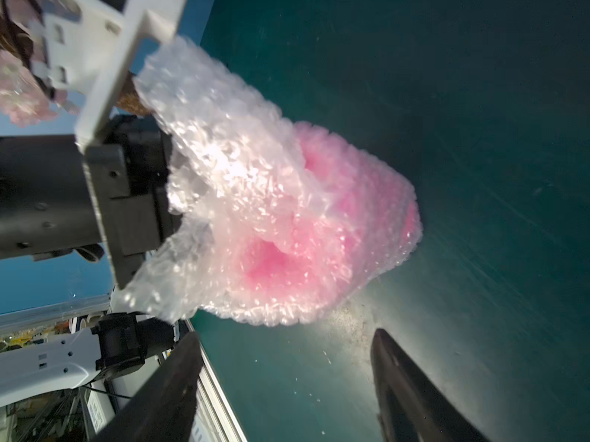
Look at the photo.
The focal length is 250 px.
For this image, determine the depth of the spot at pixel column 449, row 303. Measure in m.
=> The spot at pixel column 449, row 303 appears at a camera distance of 0.228m.
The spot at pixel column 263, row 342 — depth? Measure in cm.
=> From the lens, the spot at pixel column 263, row 342 is about 35.8cm away.
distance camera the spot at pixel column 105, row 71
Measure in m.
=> Along the camera's viewing axis, the spot at pixel column 105, row 71 is 0.096m out.
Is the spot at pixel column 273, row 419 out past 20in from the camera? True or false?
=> False.
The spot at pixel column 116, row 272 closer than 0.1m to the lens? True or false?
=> False.
